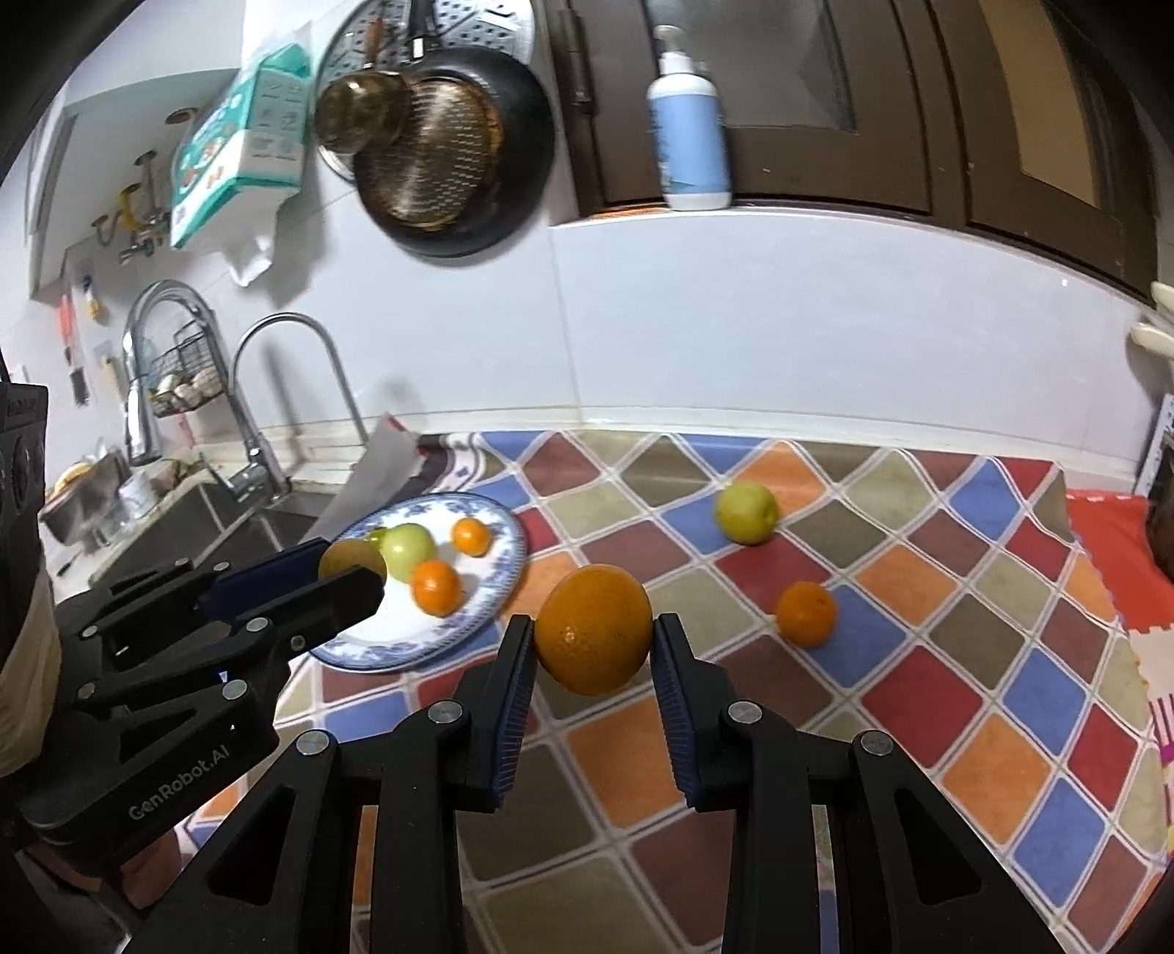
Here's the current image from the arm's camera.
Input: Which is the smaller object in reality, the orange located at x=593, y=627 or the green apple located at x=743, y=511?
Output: the orange
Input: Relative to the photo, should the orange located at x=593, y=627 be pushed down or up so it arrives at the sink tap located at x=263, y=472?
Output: up
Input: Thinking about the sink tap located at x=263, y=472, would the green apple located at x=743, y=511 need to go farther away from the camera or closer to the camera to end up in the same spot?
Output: farther
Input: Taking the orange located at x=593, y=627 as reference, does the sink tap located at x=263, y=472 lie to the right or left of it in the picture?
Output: left
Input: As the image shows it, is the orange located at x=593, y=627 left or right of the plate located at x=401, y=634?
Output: right
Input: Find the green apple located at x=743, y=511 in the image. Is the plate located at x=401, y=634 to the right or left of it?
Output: left
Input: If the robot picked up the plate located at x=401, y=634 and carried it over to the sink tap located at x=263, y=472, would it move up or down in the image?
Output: up
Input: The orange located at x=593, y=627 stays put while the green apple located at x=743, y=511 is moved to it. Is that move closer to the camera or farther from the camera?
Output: closer
